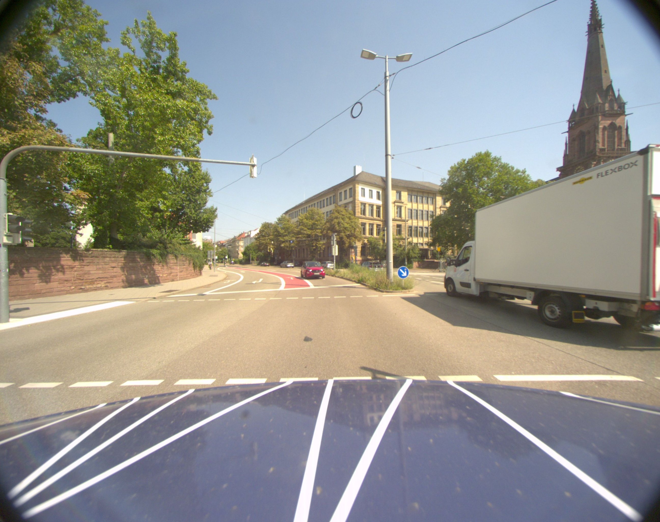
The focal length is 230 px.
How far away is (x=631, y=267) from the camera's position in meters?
3.75

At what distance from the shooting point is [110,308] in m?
9.63

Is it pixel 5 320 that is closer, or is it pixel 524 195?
pixel 5 320

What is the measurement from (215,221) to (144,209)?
15.6 m

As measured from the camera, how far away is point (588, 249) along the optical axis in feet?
14.3

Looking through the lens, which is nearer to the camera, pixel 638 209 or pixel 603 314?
pixel 638 209

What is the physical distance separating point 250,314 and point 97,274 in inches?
458

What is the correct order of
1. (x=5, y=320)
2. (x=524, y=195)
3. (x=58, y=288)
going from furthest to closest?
(x=524, y=195) > (x=58, y=288) > (x=5, y=320)

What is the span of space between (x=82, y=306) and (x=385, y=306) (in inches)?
492

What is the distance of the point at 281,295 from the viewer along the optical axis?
39.8 feet

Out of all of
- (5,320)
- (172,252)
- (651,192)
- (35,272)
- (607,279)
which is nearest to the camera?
(651,192)

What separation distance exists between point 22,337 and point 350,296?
33.5ft

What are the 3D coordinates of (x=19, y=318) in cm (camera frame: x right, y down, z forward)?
(-1046, 184, 777)

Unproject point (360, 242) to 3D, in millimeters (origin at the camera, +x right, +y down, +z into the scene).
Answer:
(6764, -4755, 52808)

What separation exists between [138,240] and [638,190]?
25.9 meters

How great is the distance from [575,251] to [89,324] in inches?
500

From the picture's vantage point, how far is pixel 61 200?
9987mm

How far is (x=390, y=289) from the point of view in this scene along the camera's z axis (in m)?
11.3

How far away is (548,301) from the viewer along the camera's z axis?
560cm

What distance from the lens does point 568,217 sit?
15.6 feet

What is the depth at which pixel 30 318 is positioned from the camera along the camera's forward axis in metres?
7.83

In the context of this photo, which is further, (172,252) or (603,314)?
(172,252)

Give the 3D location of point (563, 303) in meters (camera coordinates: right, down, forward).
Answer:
(4.81, 0.82, 4.80)
